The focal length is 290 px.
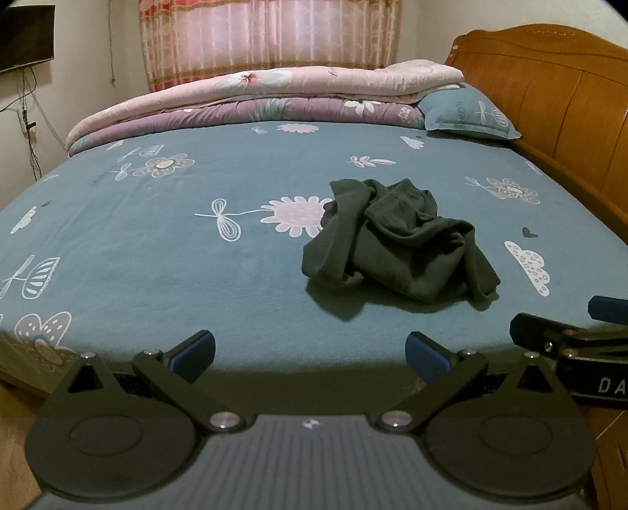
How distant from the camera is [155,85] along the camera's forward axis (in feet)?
6.70

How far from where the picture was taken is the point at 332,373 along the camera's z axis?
268mm

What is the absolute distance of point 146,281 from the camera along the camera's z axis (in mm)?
345

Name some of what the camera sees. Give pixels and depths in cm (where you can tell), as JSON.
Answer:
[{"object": "dark green garment", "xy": [397, 245], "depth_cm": 31.2}, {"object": "blue flower-print bedsheet", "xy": [157, 251], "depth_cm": 39.1}, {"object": "wooden headboard", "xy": [565, 102]}, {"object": "blue pillow", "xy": [467, 112], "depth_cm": 87.7}]

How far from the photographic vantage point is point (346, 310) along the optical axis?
1.054ft

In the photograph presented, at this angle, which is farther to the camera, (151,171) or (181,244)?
(151,171)

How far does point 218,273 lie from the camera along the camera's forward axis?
0.36 m

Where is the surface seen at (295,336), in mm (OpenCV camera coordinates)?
(-15, 74, 295)

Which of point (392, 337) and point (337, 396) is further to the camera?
point (392, 337)

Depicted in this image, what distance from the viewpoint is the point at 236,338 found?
0.955 ft

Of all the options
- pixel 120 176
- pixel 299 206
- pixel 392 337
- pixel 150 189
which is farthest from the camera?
pixel 120 176

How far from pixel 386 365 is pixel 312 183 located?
40.4 centimetres

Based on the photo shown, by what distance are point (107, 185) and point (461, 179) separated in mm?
887

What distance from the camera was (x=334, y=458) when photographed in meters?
0.05

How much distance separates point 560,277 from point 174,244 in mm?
626

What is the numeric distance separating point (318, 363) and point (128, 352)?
0.676ft

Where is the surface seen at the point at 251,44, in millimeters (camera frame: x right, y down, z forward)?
(-504, -1870, 1925)

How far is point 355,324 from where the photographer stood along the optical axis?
1.007 feet
